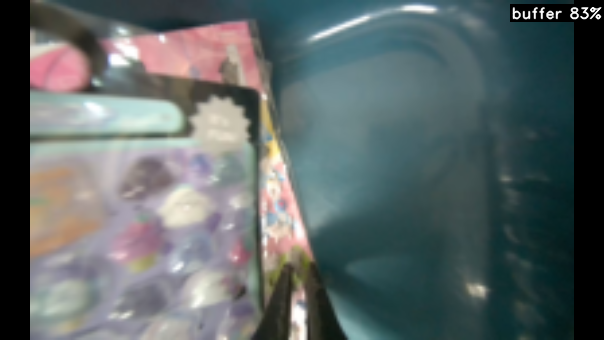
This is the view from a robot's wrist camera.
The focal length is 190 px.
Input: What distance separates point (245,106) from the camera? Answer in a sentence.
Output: Point (245,106) sits 3 in from the camera.
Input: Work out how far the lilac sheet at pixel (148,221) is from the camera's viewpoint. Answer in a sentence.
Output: The photo places the lilac sheet at pixel (148,221) at a depth of 3 in.
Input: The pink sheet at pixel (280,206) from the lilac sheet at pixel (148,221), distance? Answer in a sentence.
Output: The straight-line distance between the pink sheet at pixel (280,206) and the lilac sheet at pixel (148,221) is 2 in.
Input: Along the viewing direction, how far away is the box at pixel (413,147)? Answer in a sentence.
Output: In this image, the depth of the box at pixel (413,147) is roughly 3 in.
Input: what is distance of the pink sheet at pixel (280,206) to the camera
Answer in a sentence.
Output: As far as I can tell, the pink sheet at pixel (280,206) is 4 in from the camera.
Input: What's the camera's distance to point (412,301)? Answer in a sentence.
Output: From the viewpoint of this photo, point (412,301) is 3 in away.
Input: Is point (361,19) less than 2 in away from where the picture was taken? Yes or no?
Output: no
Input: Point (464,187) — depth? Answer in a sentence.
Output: In camera coordinates, point (464,187) has a depth of 3 in.
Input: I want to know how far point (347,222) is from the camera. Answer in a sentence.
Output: From where the picture was taken, point (347,222) is about 4 in away.
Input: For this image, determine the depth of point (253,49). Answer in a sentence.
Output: Point (253,49) lies at roughly 3 in from the camera.
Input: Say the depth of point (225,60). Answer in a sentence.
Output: In this image, the depth of point (225,60) is roughly 3 in.
